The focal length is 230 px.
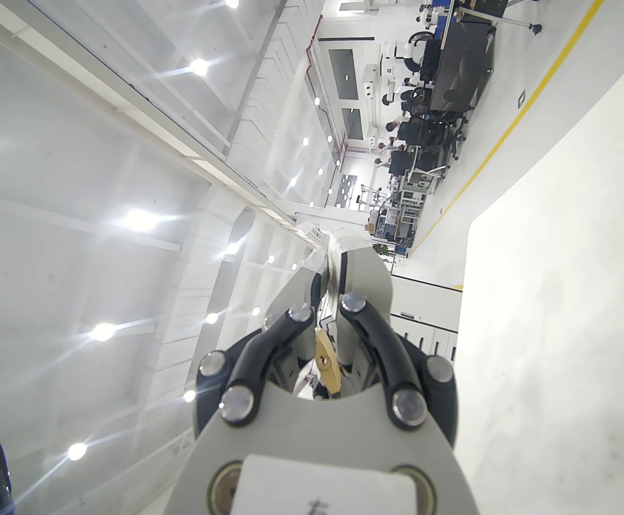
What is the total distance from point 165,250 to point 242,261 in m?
1.598

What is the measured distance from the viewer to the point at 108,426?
2.856 meters

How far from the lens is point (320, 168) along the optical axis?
258.68 inches

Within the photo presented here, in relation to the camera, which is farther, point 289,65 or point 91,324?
point 289,65

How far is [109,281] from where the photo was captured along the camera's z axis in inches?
105.08

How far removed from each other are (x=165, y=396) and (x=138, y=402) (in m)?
0.458

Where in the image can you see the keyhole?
(322,360)

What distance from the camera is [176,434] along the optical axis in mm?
3963

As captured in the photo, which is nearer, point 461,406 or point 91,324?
point 461,406

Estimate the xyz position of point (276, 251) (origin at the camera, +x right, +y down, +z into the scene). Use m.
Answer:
(-0.886, 0.113, 5.828)

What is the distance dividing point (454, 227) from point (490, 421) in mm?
3934

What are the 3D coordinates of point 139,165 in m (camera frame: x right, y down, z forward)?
(-2.084, -0.989, 2.687)

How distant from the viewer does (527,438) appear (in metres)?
0.269

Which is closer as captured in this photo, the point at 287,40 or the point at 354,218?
the point at 287,40

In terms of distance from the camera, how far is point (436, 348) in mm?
2257

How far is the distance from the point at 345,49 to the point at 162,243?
5.948m

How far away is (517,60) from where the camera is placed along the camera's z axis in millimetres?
2259

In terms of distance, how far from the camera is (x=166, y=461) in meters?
3.695
